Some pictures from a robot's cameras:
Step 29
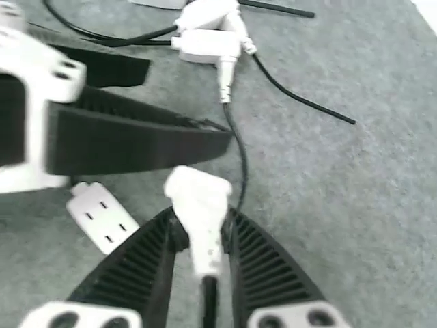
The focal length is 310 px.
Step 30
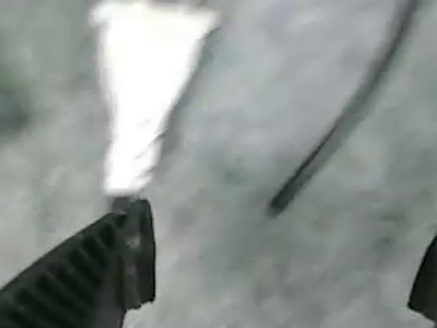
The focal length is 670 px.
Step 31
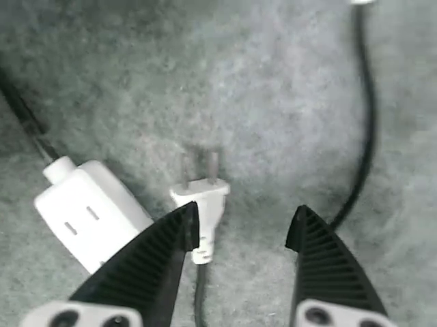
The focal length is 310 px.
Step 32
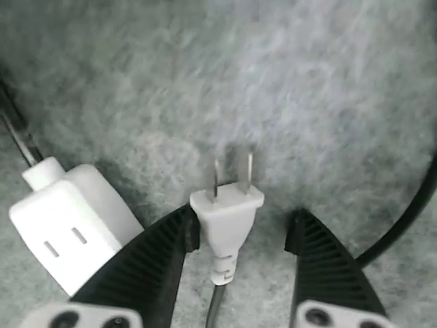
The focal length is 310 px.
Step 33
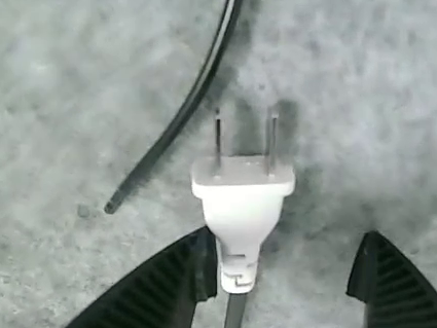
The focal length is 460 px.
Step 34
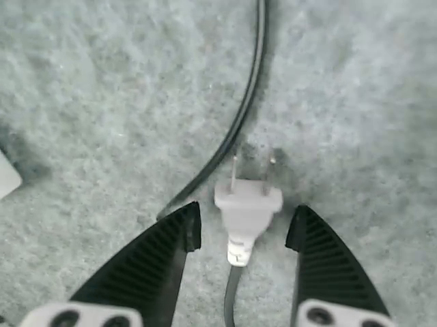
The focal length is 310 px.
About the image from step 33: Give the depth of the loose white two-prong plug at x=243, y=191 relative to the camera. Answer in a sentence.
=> That's 0.104 m.
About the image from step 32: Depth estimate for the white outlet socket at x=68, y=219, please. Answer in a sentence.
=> The white outlet socket at x=68, y=219 sits about 0.097 m away.
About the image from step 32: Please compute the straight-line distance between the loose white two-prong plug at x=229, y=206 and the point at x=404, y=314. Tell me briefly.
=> Close to 0.105 m.
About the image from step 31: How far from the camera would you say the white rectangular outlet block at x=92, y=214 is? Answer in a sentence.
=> It's about 0.124 m away.
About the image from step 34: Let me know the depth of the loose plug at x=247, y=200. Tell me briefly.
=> Estimated at 0.110 m.
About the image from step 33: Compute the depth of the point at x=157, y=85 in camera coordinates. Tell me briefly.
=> 0.112 m or so.
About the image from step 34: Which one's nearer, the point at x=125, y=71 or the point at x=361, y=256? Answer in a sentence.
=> The point at x=125, y=71 is closer to the camera.
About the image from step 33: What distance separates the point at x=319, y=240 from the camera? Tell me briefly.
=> 0.126 m or so.
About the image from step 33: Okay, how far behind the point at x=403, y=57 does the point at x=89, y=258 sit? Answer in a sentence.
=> It's 0.048 m deeper.
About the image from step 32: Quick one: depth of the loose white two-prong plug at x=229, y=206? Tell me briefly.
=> 0.102 m or so.
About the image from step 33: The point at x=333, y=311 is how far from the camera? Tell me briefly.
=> Around 0.139 m.
